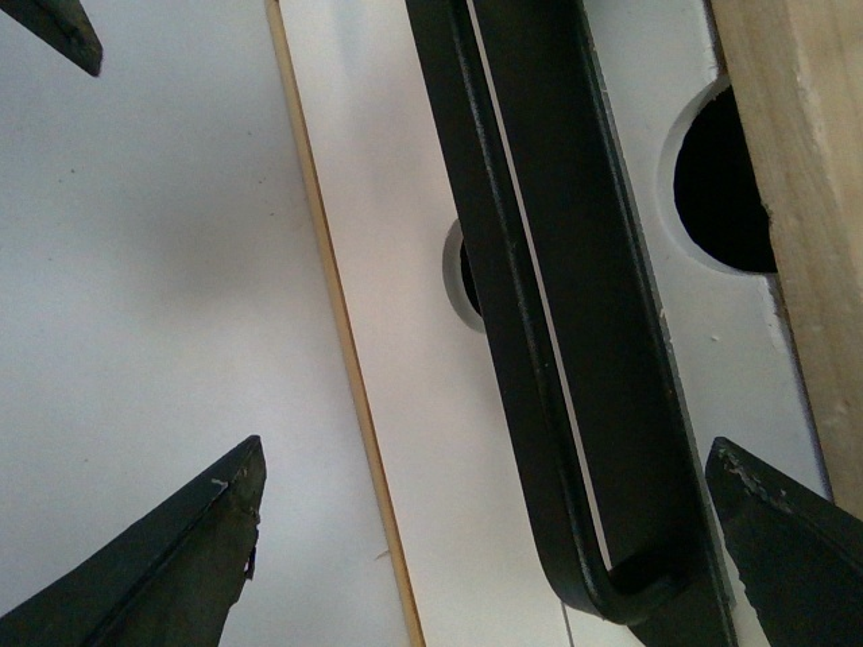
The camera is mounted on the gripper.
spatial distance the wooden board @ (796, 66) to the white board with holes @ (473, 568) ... 17.9 centimeters.
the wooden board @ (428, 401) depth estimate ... 20.7 centimeters.
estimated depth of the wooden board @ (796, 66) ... 9.2 centimeters.
